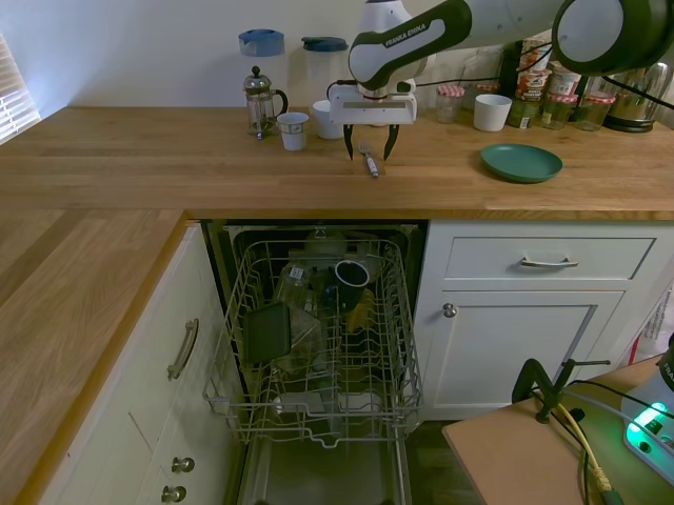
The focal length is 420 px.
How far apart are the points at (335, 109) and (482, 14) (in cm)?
40.4
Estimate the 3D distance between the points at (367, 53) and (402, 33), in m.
0.079
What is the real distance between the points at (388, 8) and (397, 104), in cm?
20.2
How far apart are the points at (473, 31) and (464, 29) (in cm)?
1.3
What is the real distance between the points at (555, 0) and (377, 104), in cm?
44.6
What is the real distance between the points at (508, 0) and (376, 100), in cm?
37.5
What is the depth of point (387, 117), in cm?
95.3
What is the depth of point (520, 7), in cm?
56.0
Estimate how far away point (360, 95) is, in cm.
91.7
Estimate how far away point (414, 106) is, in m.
0.933
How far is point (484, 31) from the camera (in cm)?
60.7
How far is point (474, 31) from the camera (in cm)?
61.0
